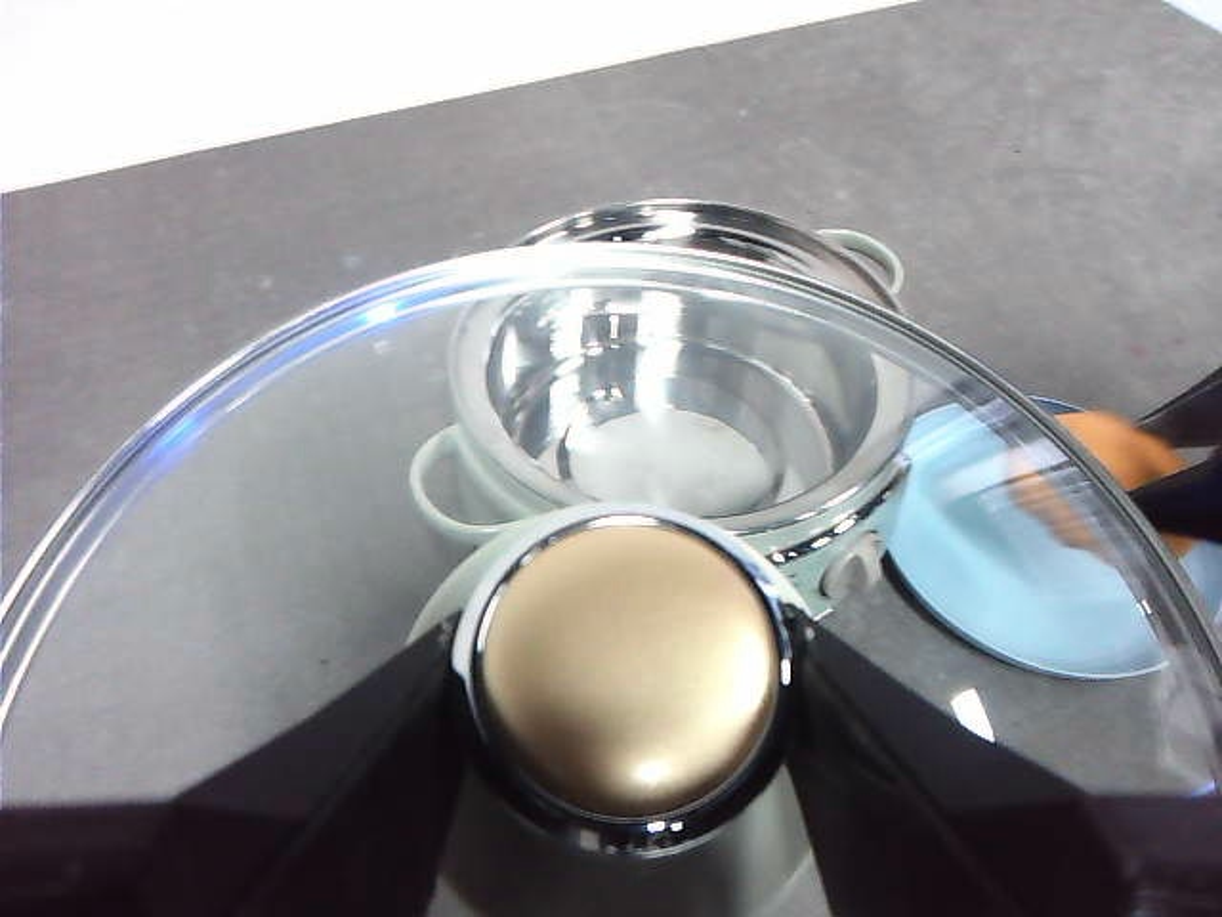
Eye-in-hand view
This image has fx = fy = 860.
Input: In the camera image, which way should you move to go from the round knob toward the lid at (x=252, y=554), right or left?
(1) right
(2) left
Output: (2) left
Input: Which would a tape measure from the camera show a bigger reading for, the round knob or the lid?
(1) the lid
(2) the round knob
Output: (1) the lid
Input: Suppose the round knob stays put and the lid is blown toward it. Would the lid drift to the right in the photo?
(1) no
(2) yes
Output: (2) yes
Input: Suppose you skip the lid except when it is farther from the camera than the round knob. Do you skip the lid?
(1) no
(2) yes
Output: (1) no
